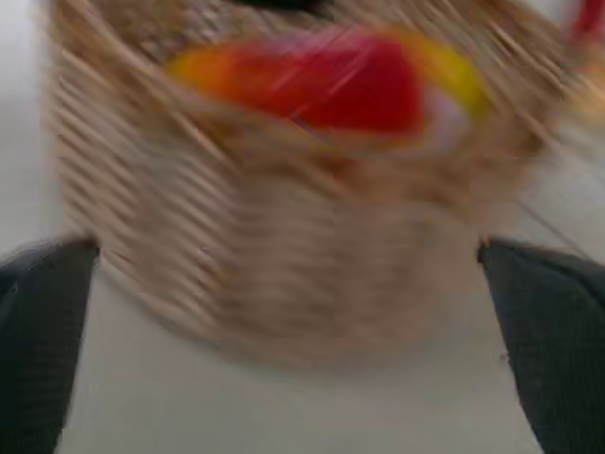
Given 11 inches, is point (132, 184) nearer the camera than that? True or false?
True.
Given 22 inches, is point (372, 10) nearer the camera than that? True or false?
True.
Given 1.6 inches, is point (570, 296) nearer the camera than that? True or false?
False.
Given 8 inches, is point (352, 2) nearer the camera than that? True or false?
False.
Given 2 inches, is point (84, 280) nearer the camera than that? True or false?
False.
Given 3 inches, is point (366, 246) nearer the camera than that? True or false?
False.
